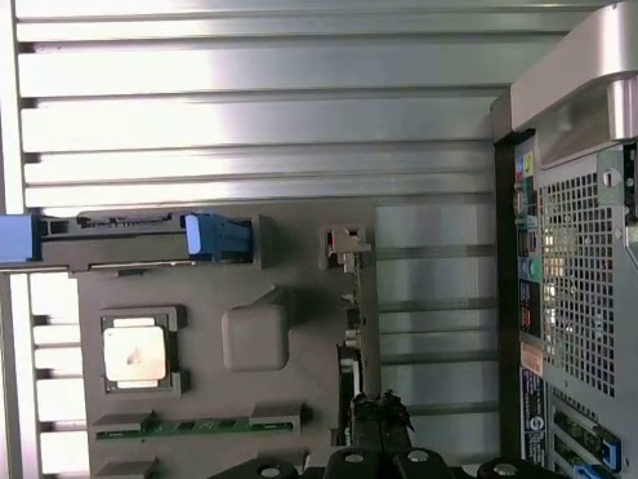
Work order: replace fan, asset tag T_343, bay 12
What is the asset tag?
Asset tag T_343
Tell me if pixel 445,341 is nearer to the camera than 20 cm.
no
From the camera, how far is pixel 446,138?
approx. 37.6 cm
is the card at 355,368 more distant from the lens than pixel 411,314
no
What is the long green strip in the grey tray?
It looks like a computer memory module.
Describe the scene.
A grey tray holding computer parts, including a square processor and a green circuit stick, sits on a ribbed metal surface. On the right is a metal computer case with a perforated panel and ports, and black gripper parts show at the bottom edge.
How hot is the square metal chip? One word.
Unknown
